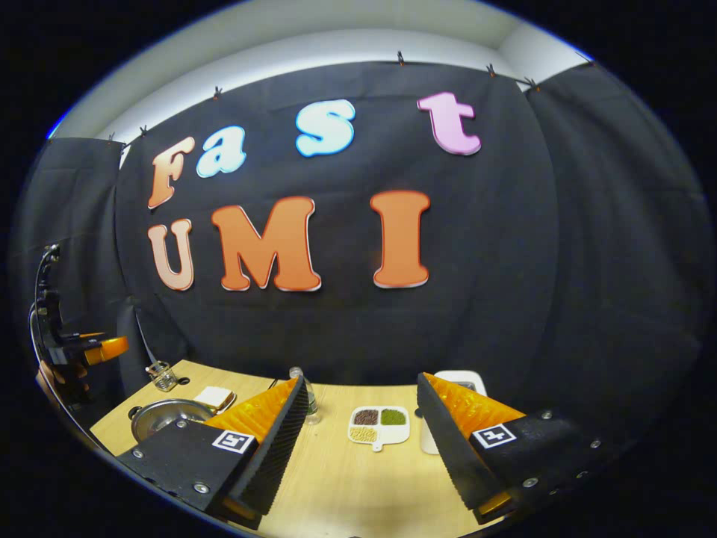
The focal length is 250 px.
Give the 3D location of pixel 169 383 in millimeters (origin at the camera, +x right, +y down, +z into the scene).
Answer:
(-709, 481, 580)

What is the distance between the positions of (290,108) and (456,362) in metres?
0.970

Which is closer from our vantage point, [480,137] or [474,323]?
[480,137]

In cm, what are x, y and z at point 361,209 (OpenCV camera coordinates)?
(0.8, -16.0, 55.2)

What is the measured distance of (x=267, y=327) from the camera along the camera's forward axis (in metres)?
0.685

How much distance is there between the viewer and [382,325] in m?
0.634

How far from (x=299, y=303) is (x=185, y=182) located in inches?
22.45

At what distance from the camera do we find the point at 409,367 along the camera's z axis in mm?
667

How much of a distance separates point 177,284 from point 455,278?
941mm

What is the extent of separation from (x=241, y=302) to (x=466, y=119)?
33.94 inches

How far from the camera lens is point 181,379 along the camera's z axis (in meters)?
0.643

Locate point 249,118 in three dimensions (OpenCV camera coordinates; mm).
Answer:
(-303, -479, 487)

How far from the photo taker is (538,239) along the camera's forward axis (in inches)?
20.67

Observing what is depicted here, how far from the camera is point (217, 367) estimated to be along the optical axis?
82.7cm

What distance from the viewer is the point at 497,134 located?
0.446 m

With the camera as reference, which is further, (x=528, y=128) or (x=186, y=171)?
(x=186, y=171)

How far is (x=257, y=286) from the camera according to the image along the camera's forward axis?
639 mm

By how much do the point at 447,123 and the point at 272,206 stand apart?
504mm

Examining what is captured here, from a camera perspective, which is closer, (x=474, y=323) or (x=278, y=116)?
(x=278, y=116)

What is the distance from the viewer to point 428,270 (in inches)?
23.28

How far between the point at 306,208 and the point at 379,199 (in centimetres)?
17.9
